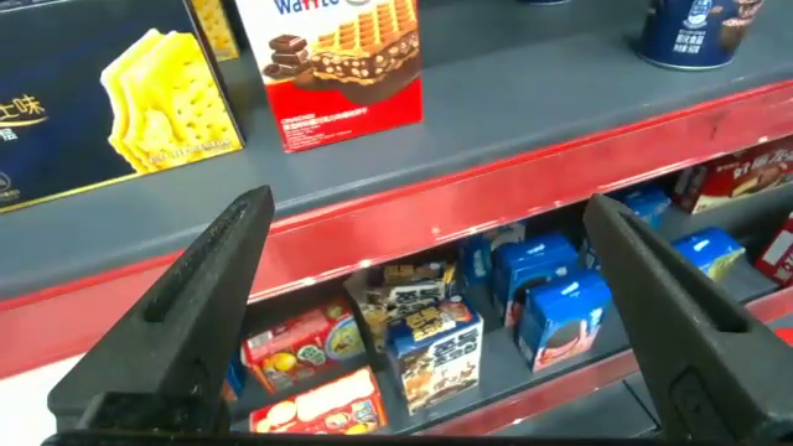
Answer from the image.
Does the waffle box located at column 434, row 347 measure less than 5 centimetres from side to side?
No.
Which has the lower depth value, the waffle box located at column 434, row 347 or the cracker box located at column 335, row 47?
The cracker box.
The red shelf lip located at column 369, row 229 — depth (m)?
0.244 metres.
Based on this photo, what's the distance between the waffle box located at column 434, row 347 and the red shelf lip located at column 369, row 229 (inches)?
10.7 inches.
